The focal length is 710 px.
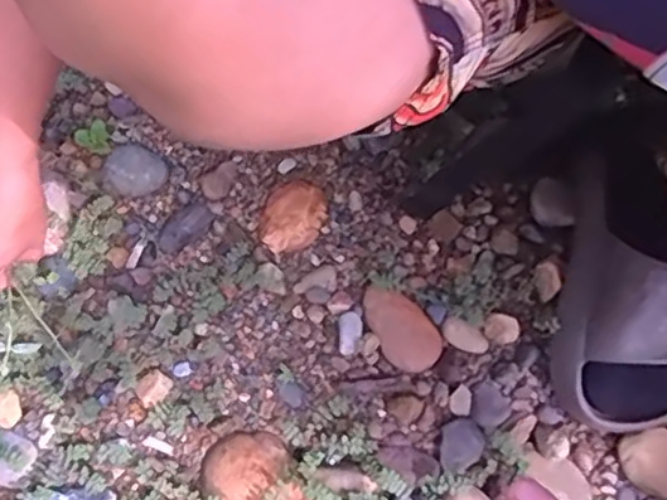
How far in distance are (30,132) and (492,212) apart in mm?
370

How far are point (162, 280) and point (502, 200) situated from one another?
0.28 meters

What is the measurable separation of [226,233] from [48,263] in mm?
145

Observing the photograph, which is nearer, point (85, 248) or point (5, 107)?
point (5, 107)

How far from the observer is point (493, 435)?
564mm

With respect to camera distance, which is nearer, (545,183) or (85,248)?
(85,248)

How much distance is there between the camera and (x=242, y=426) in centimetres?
53.4

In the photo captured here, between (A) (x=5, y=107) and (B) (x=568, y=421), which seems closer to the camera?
(A) (x=5, y=107)

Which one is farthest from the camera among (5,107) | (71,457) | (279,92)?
(71,457)

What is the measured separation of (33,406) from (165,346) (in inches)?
4.41

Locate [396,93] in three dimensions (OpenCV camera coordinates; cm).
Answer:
(2.0, -5.7, 27.4)

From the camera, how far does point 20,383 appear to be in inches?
19.60

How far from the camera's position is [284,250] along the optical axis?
0.58m

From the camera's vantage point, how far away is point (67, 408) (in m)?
0.51

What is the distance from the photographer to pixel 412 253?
0.60 meters

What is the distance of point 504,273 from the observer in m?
0.61

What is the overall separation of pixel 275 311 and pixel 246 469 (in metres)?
0.13

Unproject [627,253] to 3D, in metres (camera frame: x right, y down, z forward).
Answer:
(0.196, 0.004, 0.555)

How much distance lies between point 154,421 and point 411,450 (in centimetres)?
19.3

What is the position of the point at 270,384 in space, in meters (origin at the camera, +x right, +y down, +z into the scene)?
(-0.051, 0.105, 0.549)

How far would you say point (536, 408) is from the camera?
1.907 ft

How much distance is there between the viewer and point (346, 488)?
0.52 meters

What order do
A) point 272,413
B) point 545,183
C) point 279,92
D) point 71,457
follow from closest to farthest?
point 279,92 → point 71,457 → point 272,413 → point 545,183
